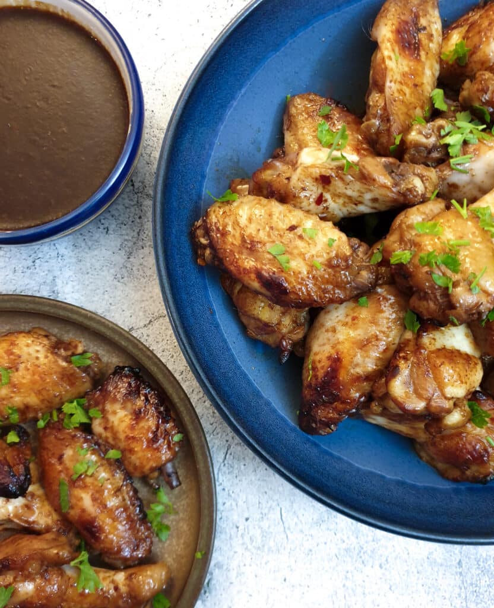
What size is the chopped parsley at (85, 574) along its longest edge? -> 0.022 m
